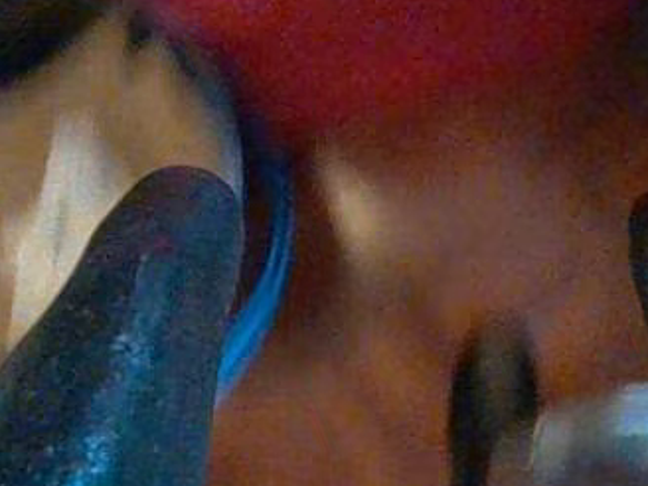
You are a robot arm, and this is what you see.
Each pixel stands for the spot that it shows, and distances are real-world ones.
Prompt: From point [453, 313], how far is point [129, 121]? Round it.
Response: 12 inches

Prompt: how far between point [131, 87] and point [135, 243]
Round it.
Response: 15 inches

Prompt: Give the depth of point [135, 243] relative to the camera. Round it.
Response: 3 inches

